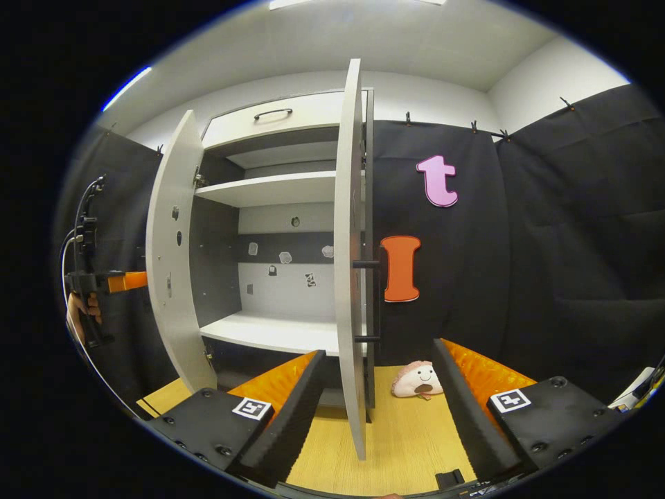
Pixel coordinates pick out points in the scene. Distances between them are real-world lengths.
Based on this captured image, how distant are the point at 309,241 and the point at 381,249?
28.7 centimetres

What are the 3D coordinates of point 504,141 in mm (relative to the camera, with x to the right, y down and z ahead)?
(841, -662, 753)

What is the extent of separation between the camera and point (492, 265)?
0.759 metres

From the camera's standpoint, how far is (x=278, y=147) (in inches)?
22.91

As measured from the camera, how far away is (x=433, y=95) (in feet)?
3.930

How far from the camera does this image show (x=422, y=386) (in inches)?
23.01

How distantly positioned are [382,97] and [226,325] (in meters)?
1.777

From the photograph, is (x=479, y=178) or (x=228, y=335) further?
(x=479, y=178)

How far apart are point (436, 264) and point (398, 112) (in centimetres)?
120.7

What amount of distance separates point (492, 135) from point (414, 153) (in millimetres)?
487

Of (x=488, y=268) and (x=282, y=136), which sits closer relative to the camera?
(x=282, y=136)

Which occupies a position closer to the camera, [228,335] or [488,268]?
[228,335]

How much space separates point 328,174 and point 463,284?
73.2 centimetres

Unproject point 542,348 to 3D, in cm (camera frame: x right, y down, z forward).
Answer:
(81.7, 46.7, 49.6)

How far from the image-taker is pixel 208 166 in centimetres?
55.3

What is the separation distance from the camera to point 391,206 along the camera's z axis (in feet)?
2.863

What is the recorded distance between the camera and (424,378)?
58.6cm

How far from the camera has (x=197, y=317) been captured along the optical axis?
1.686 feet

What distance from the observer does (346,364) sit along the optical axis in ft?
0.667

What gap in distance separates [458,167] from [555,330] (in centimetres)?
91.7

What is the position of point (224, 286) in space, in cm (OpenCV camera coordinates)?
(-37.1, 13.4, 67.6)
